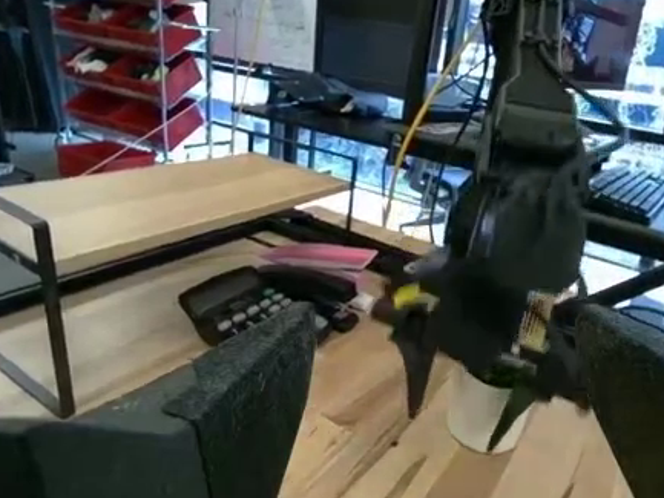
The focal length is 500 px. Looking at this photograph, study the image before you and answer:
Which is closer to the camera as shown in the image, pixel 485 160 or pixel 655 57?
pixel 485 160

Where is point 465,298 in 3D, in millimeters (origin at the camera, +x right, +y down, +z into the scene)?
(93, 34, 337)

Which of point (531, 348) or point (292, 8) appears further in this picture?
point (292, 8)

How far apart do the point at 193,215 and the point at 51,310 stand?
156 mm

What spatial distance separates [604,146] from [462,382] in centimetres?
101.3

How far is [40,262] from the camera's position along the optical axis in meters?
0.399

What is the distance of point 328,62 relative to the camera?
3484 mm

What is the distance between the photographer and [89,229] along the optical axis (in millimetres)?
468

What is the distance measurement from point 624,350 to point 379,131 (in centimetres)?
243.0

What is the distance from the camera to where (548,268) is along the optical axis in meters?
0.298

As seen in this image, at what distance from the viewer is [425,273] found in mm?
386

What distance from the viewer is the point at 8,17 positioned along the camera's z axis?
3273 millimetres

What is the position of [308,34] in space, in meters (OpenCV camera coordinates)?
(-0.150, -1.493, 3.486)

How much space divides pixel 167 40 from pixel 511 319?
12.635ft

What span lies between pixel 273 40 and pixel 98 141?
4.895 feet

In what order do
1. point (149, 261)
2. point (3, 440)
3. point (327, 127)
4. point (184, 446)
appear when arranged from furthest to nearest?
1. point (327, 127)
2. point (149, 261)
3. point (184, 446)
4. point (3, 440)

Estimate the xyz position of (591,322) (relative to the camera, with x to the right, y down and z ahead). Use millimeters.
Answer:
(54, 16, 98)

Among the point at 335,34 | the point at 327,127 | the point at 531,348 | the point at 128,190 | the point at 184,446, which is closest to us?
the point at 184,446

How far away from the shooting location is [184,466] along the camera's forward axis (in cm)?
6.6

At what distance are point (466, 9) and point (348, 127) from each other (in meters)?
1.317

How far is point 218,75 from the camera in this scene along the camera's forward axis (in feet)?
12.583

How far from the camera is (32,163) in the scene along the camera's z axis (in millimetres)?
3776
